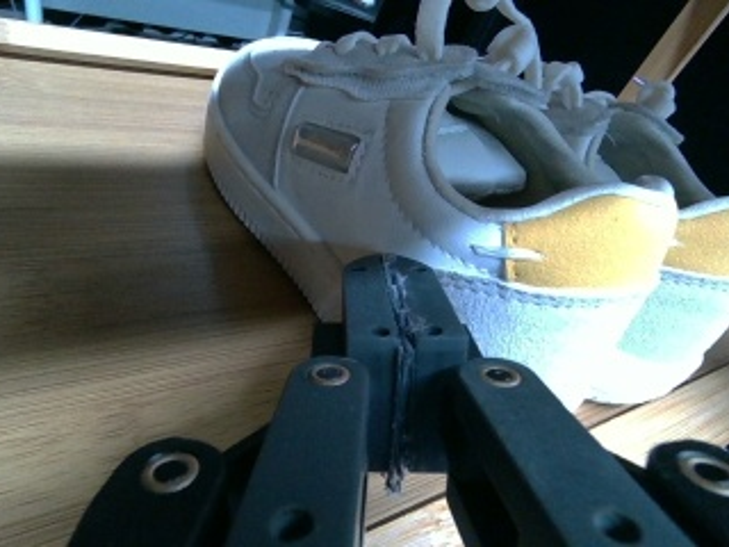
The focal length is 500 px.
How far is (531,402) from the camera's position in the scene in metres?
0.064

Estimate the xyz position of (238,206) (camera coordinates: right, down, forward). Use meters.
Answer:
(-0.039, -0.021, 0.150)

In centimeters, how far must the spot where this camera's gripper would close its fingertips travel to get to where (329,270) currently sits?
1.6

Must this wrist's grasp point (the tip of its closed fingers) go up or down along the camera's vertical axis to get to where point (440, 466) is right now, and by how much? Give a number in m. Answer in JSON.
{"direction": "down", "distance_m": 0.023}

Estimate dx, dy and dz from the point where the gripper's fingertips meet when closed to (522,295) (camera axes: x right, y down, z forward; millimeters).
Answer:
(24, -4, -21)

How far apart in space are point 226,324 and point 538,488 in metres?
0.093

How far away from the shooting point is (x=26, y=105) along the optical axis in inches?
6.13

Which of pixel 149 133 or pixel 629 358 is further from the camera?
pixel 149 133

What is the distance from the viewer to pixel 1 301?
0.353 feet

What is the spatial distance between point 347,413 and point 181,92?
0.177 m

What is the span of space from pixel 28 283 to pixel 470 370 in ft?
0.342

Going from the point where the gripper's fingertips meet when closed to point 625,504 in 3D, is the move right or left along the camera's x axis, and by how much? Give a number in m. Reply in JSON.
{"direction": "right", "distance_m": 0.020}

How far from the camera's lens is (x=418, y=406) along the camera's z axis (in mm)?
76

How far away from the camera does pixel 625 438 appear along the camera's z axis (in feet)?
0.474

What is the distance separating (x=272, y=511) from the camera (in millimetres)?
49

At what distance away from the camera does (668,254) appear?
0.127 m

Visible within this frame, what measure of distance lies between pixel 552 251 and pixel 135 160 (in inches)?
5.11

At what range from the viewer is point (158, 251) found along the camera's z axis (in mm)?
135

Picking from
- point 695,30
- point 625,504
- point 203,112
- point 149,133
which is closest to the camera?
point 625,504

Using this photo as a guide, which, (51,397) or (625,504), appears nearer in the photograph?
(625,504)

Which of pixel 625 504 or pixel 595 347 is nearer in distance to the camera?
pixel 625 504

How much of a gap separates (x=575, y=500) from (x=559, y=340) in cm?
4.9

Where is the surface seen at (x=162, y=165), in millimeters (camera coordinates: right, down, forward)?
(-67, -36, 161)

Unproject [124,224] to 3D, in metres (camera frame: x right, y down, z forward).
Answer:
(-0.068, -0.014, 0.137)

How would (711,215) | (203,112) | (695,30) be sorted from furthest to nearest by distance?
(695,30)
(203,112)
(711,215)

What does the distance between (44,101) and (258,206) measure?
0.089 metres

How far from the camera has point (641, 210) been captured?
0.311 ft
